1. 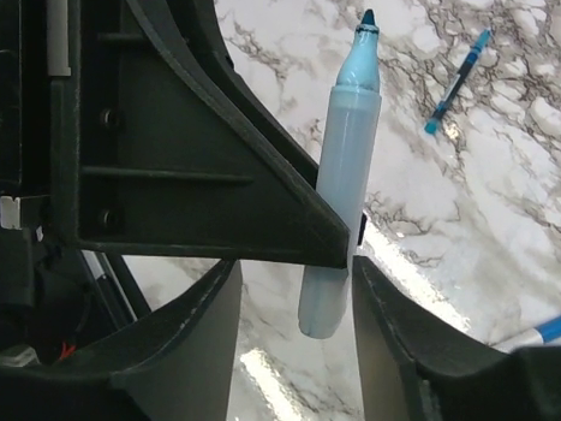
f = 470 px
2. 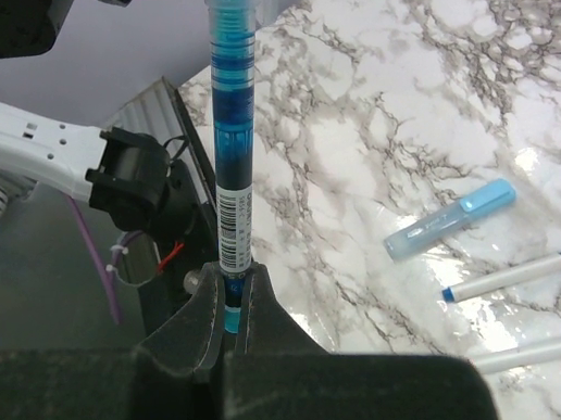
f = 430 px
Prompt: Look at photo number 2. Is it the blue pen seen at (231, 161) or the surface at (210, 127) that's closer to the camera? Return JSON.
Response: {"answer": "blue pen seen at (231, 161)"}

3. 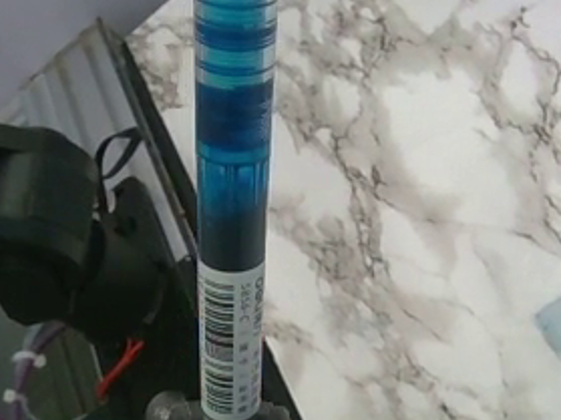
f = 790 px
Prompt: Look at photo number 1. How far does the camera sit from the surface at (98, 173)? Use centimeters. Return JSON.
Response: {"answer_cm": 13.9}

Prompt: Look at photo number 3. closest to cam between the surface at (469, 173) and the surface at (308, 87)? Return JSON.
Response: {"answer": "surface at (469, 173)"}

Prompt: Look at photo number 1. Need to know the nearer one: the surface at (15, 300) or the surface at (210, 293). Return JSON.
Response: {"answer": "surface at (210, 293)"}

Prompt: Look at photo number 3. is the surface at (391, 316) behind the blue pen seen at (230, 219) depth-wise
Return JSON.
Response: {"answer": true}

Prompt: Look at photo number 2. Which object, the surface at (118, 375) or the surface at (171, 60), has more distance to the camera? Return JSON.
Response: {"answer": "surface at (171, 60)"}

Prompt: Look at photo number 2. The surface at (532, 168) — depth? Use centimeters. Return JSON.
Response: {"answer_cm": 39.1}

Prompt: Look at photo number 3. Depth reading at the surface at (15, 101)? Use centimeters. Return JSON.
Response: {"answer_cm": 70.5}

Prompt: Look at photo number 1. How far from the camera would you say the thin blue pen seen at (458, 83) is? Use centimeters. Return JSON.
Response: {"answer_cm": 40.6}

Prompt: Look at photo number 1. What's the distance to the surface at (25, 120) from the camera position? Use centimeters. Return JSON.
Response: {"answer_cm": 13.8}

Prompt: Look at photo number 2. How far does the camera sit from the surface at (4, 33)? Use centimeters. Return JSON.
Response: {"answer_cm": 22.8}

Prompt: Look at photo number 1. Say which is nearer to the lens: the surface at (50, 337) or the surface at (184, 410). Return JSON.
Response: {"answer": "surface at (184, 410)"}

